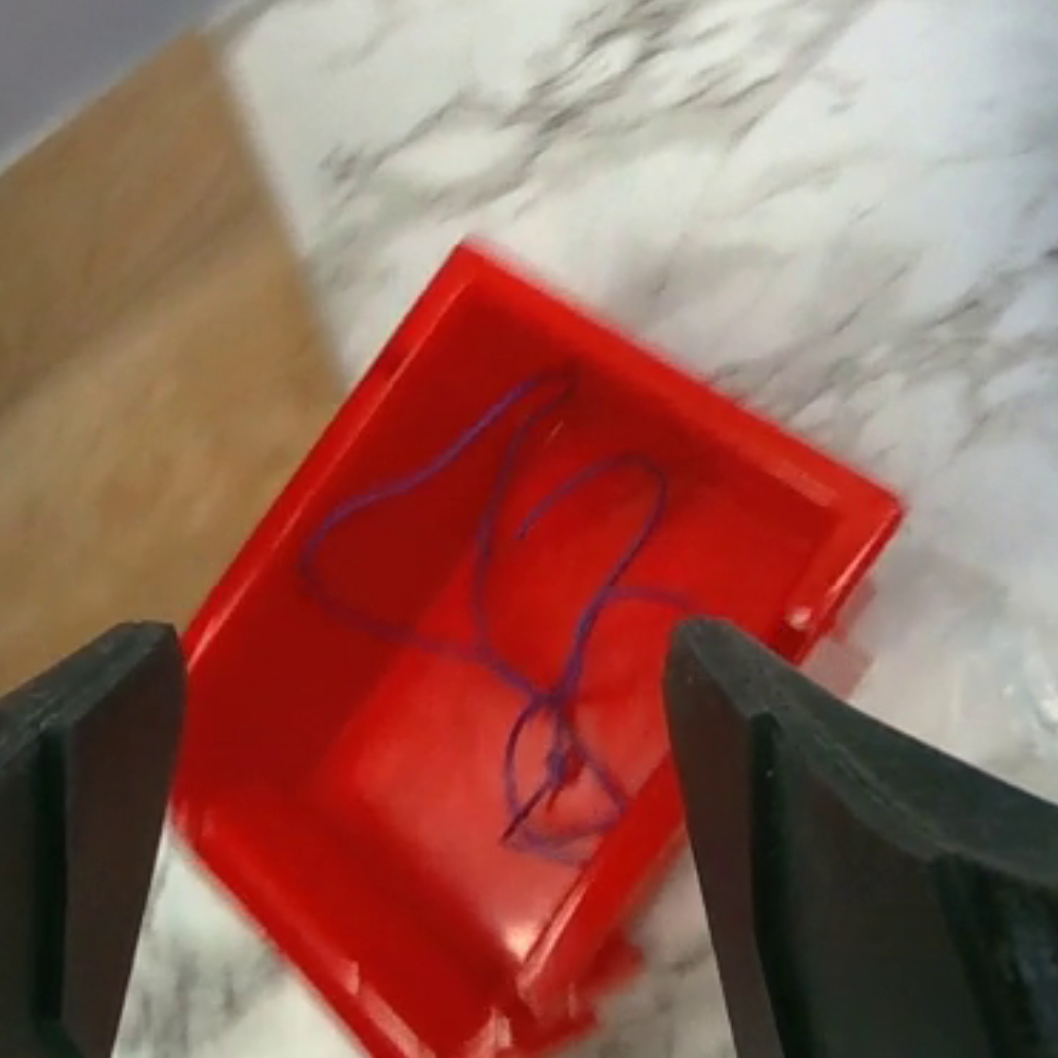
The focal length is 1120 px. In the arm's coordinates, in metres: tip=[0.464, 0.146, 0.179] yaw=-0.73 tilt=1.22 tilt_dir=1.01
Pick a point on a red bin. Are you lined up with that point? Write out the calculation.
Red bin: at (379, 991)
Going straight down, the gripper lands at: (713, 747)
Offset right in the image ≈ -0.075 m
Offset up in the image ≈ -0.057 m
Image right, in the arm's axes = (cos(yaw), sin(yaw)) = (cos(-0.73), sin(-0.73)) = (0.745, -0.667)
Image up, in the arm's axes = (-sin(yaw), cos(yaw)) = (0.667, 0.745)
Move = offset right × image right + offset up × image up = -0.075 × (0.745, -0.667) + (-0.057) × (0.667, 0.745) = (-0.094, 0.008) m
New position = tip + move = (0.464, 0.146) + (-0.094, 0.008) = (0.370, 0.154) m
Length of the move = √((-0.094)² + 0.008²) = 0.094 m
Lined up (within 0.02 m)? 0.094 ≥ 0.02, so no
